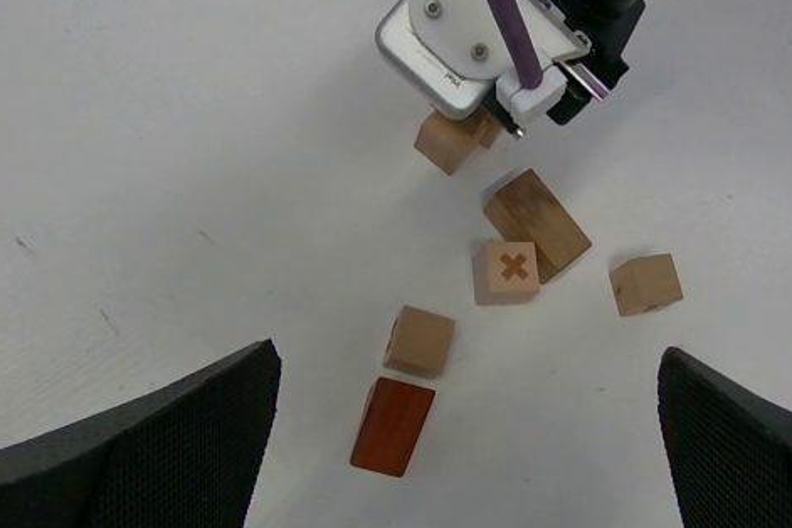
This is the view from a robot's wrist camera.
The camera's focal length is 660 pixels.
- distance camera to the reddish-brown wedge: 33.7 cm
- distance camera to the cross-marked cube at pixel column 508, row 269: 37.0 cm
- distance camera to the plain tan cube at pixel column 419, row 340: 34.5 cm
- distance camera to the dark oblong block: 38.4 cm
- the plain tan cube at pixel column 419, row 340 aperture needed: 3.2 cm
